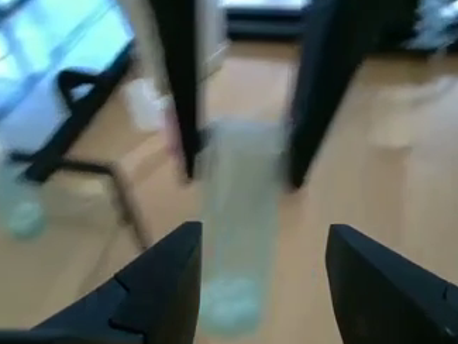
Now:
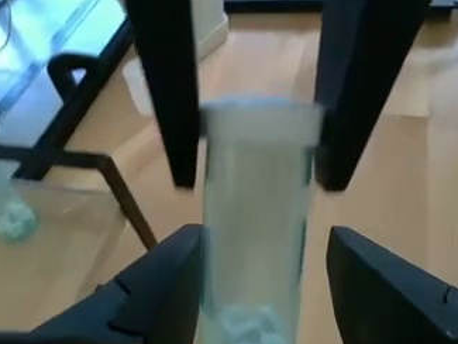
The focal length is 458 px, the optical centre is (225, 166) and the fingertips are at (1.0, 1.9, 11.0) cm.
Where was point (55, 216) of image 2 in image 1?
[62, 217]
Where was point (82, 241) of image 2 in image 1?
[85, 241]
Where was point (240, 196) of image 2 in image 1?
[233, 198]
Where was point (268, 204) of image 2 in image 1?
[258, 202]
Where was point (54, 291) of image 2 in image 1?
[58, 284]
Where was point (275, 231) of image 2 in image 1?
[262, 224]
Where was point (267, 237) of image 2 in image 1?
[255, 228]
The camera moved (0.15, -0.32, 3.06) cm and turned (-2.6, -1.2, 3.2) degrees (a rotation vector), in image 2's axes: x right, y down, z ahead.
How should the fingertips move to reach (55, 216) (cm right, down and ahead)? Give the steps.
In image 1: (62, 217)
Lens distortion: small
With the camera's turn undone = (62, 217) rotated by (2.6, 1.2, -3.2) degrees = (76, 204)
Disparity in x = 76 - 55 = 21 px
Pixels from centre = 76 - 225 = -149 px
Depth = (focal length × move right - pixels from centre × move ahead) / disparity = (458 × 0.15 - (-149) × 3.06) / 21 = (68.7 - (-455.94)) / 21 = 524.64 / 21 = 25.0 cm
Right of the camera = (x - centre x) × depth / focal length = (55 - 225) × 25.0 / 458 = -9.3 cm
Down from the camera = (y - centre y) × depth / focal length = (216 - 166) × 25.0 / 458 = 2.7 cm
From the fingertips = (right, down, depth) - fingertips = (-9.3, 2.7, 25.0) - (1.0, 1.9, 11.0) = (-10.3, 0.8, 14.0) cm
Between the fingers? no
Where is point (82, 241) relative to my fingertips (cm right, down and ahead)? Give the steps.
In image 1: (85, 241)
Lens distortion: small
With the camera's turn undone = (85, 241) rotated by (2.6, 1.2, -3.2) degrees = (100, 227)
Disparity in x = 100 - 82 = 18 px
Pixels from centre = 100 - 225 = -125 px
Depth = (focal length × move right - pixels from centre × move ahead) / disparity = (458 × 0.15 - (-125) × 3.06) / 18 = (68.7 - (-382.5)) / 18 = 451.2 / 18 = 25.1 cm
Right of the camera = (x - centre x) × depth / focal length = (82 - 225) × 25.1 / 458 = -7.8 cm
Down from the camera = (y - centre y) × depth / focal length = (241 - 166) × 25.1 / 458 = 4.1 cm
From the fingertips = (right, down, depth) - fingertips = (-7.8, 4.1, 25.1) - (1.0, 1.9, 11.0) = (-8.8, 2.2, 14.1) cm
Between the fingers? no
